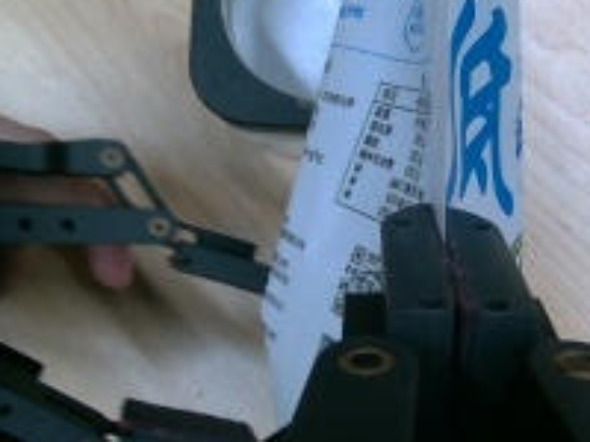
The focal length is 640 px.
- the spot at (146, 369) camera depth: 27.2 cm
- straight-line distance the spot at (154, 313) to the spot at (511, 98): 18.8 cm
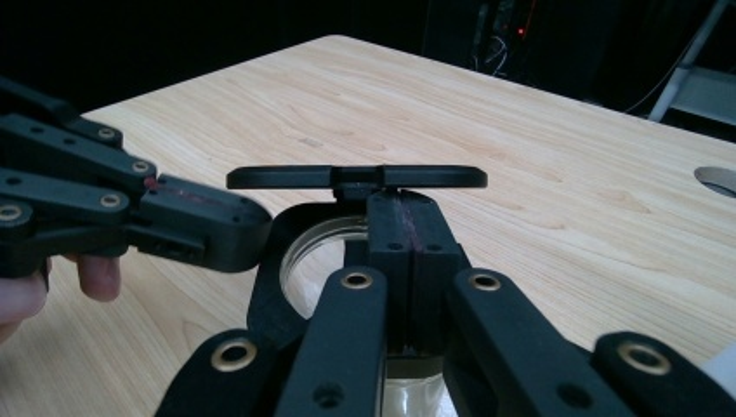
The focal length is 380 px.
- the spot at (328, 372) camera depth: 5.1 cm
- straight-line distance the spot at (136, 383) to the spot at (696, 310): 31.4 cm
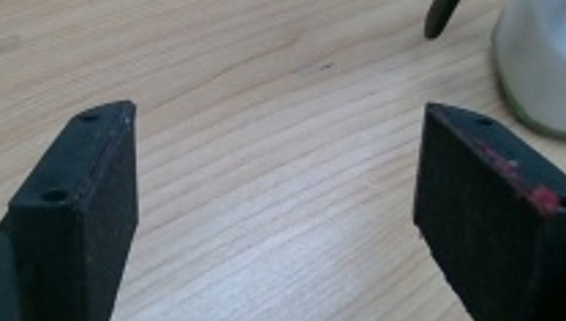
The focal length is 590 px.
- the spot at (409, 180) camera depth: 19.8 cm
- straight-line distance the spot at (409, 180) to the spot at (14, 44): 15.7 cm
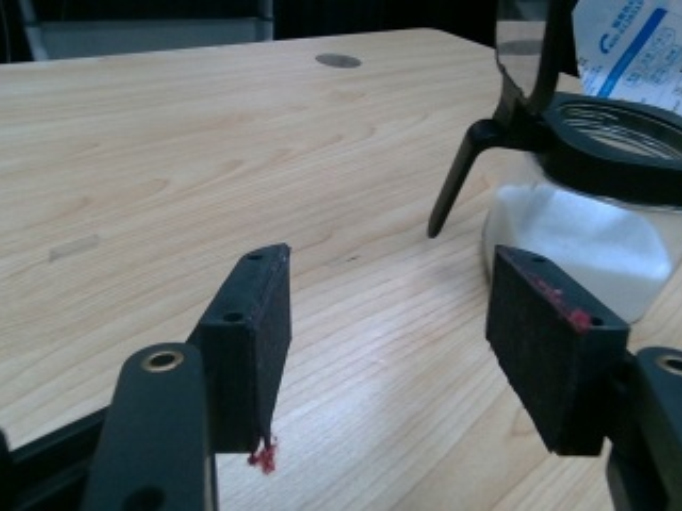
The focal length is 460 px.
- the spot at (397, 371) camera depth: 18.0 cm
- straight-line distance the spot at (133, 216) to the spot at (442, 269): 16.1 cm
